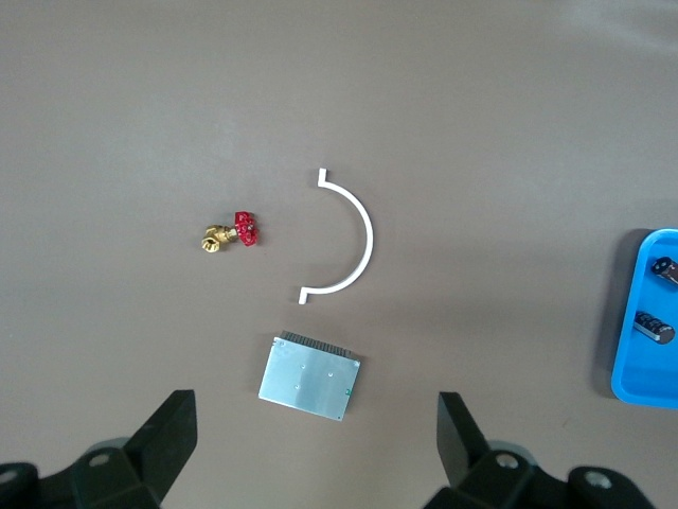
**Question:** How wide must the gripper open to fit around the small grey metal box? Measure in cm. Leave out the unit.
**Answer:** 12.9

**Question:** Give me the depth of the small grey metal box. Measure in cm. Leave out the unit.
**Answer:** 60.2

